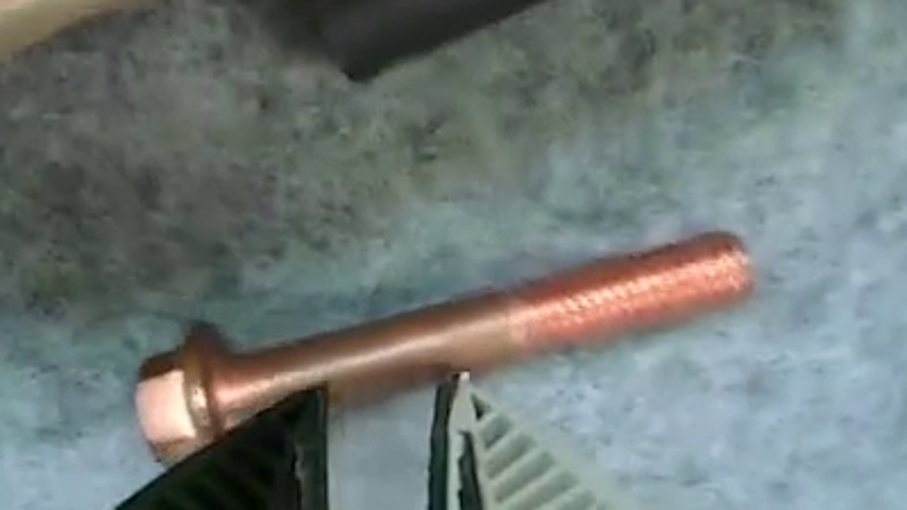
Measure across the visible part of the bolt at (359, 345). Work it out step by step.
Actual size ≈ 7.7 cm
Endpoints: (136, 406), (740, 242)
Size in the image = √((740 - 136)² + (406 - 242)²) = 626 px
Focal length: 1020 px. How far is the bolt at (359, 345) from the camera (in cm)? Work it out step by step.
Depth = focal length · actual size / size in the image = 1020 · 7.7 / 626 = 12.5 cm
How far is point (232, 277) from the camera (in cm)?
13.1
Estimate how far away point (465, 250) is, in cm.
12.9
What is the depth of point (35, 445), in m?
0.14
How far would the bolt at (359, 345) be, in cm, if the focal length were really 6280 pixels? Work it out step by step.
Depth = focal length · actual size / size in the image = 6280 · 7.7 / 626 = 77.2 cm
